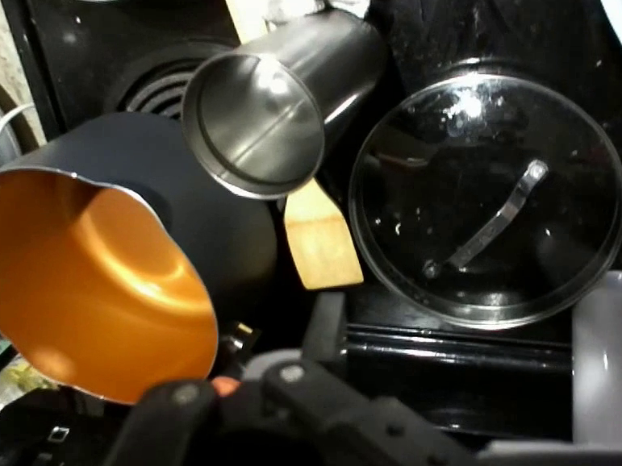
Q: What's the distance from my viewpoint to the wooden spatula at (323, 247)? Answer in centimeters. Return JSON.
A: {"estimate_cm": 54.1}
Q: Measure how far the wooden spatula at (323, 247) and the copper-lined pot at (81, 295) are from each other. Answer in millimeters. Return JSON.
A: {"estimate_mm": 247}
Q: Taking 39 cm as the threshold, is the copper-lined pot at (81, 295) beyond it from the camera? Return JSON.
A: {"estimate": true}
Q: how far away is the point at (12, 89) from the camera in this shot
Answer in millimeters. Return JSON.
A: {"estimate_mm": 639}
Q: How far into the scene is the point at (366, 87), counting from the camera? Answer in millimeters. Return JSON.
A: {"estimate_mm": 423}
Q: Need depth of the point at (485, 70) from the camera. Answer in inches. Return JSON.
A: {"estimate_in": 17.3}
